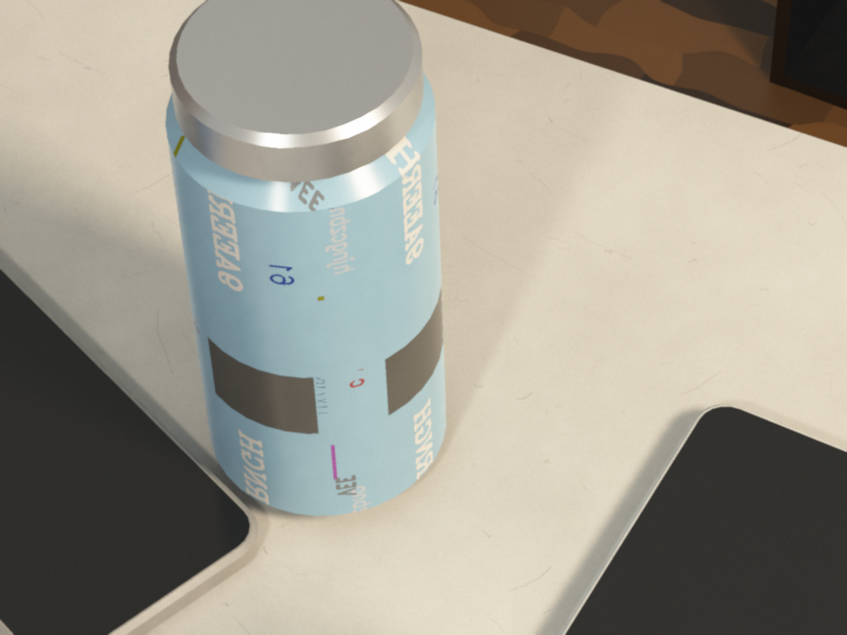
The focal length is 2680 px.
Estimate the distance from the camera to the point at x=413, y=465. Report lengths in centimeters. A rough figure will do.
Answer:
68 centimeters
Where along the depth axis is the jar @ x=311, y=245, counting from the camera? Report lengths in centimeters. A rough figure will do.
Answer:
61 centimeters
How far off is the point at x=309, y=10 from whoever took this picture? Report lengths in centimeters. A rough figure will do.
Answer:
61 centimeters
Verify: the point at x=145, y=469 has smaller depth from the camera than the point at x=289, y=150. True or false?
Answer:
false
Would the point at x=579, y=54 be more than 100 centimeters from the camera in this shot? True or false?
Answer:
true
